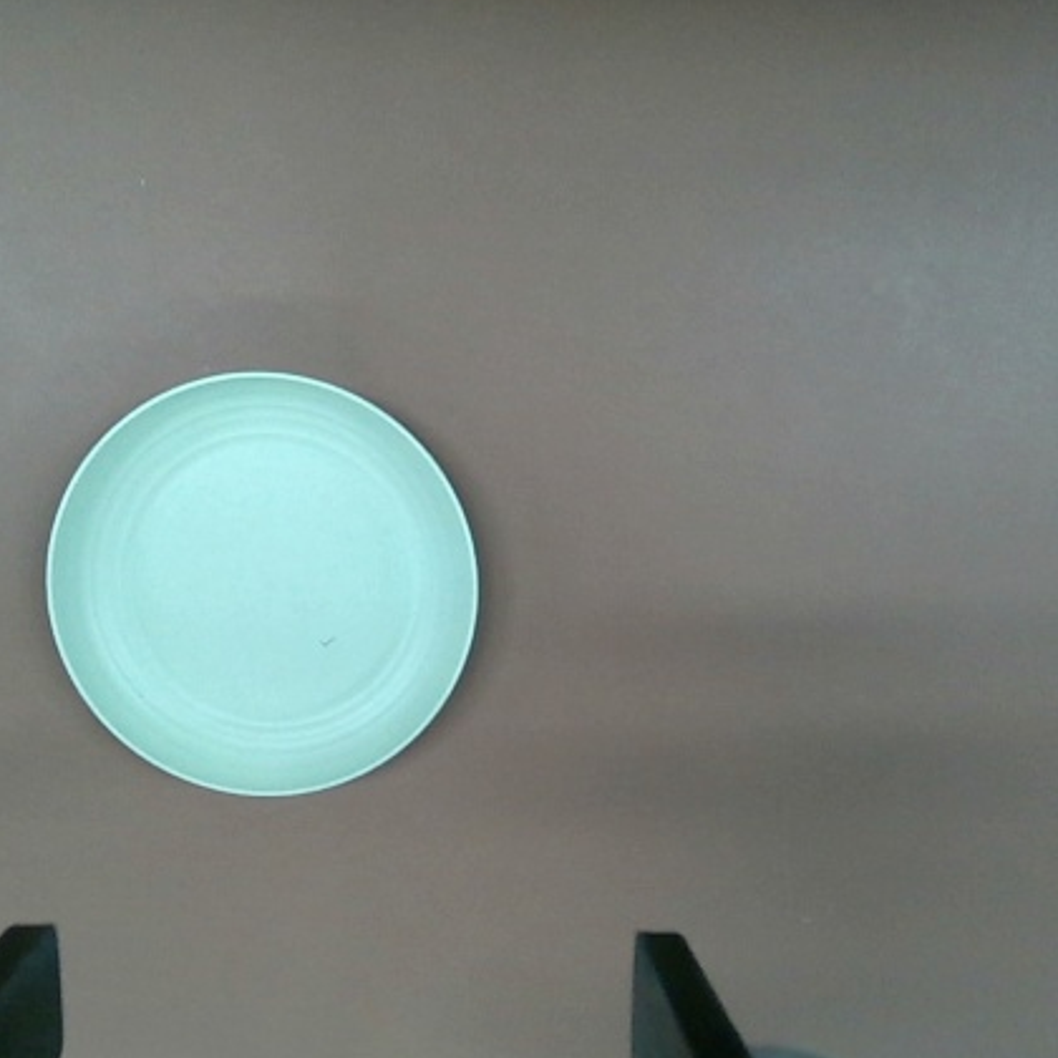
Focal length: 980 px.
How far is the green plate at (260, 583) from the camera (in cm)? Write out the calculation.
Real size ≈ 22.7 cm
Edge pixels: (46, 584), (477, 584)
Apparent size = 477 - 46 = 431 px
Distance from the camera = focal length · real size / apparent size = 980 · 22.7 / 431 = 51.6 cm
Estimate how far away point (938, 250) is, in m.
0.508
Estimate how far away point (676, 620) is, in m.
0.542
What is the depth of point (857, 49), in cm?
49.0
